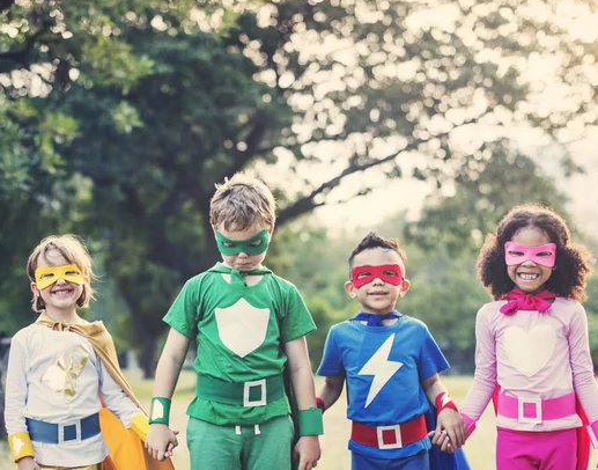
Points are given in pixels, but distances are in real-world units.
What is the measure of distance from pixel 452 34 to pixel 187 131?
5148 millimetres

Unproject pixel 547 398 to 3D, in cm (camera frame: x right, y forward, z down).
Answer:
(107, 391, 70)

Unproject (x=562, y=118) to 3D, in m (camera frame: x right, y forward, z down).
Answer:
(4.92, 16.98, -2.17)

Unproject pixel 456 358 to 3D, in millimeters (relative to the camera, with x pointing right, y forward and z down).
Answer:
(6867, 39746, 5378)

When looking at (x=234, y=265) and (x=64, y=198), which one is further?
(x=64, y=198)

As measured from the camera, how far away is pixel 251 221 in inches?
153

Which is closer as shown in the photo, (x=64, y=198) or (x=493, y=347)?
(x=493, y=347)

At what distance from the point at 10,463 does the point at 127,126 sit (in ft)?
14.2

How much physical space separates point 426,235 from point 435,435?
51.4ft

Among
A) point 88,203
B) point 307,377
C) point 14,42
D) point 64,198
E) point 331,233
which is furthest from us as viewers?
point 331,233

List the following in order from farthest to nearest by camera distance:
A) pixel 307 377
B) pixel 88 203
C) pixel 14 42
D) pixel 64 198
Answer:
pixel 88 203 > pixel 64 198 > pixel 14 42 > pixel 307 377

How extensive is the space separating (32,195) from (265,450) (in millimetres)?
12246

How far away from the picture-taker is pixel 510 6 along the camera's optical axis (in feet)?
53.5

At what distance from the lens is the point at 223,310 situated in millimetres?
3895

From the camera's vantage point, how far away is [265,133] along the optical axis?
18574 millimetres

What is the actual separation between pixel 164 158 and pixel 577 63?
792cm

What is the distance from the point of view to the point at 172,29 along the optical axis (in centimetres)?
1534

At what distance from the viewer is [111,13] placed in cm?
1190

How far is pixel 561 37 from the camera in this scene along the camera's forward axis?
53.7 ft

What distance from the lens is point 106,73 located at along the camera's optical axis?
10.6 m

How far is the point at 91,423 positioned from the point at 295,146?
44.7 ft

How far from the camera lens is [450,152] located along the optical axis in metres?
17.2

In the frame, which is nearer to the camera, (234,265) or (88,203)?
(234,265)
